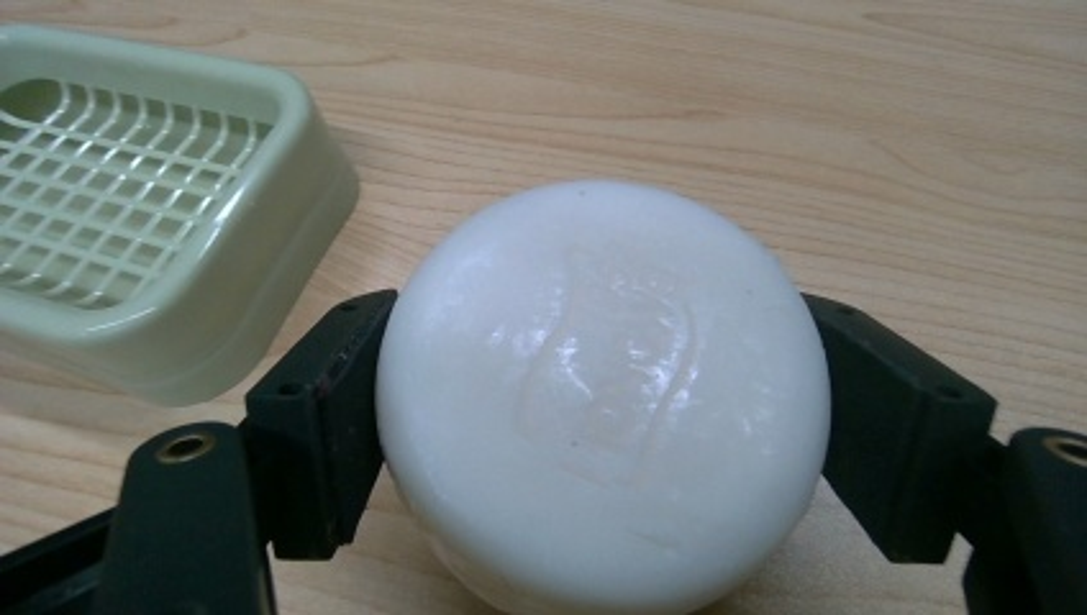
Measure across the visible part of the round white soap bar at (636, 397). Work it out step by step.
Actual size ≈ 6.0 cm
Endpoints: (378, 397), (826, 397)
Size in pixels = 826 − 378 = 448 px
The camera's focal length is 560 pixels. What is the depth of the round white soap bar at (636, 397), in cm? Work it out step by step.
Distance = focal length × actual size ÷ size in pixels = 560 × 6.0 ÷ 448 = 7.5 cm
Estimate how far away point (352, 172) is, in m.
0.16
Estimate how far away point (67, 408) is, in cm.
13.6
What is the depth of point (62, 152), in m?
0.16
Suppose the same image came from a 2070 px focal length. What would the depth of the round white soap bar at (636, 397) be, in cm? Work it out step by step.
Distance = focal length × actual size ÷ size in pixels = 2070 × 6.0 ÷ 448 = 27.7 cm
